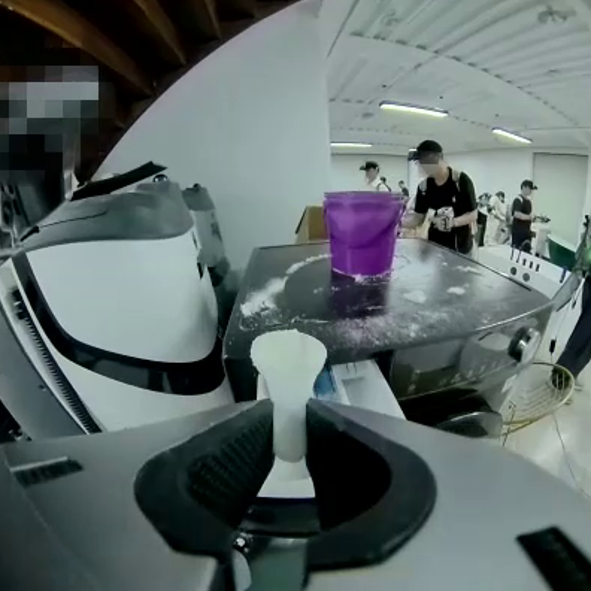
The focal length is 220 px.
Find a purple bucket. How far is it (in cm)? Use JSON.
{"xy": [358, 220], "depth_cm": 39.4}
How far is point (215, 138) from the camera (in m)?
1.286
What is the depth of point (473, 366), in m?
0.276
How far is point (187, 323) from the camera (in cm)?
45.9
